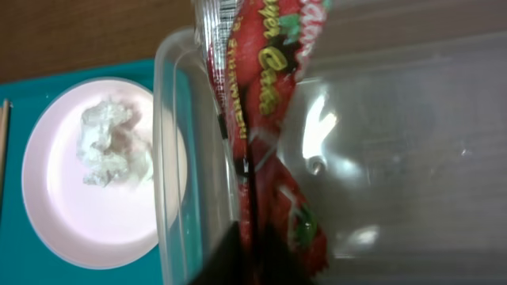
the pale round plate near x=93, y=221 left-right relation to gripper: Left
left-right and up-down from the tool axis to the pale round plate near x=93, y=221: 6.5 inches left / 4.6 inches down
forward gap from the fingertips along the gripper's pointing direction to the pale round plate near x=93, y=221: 5.3 inches
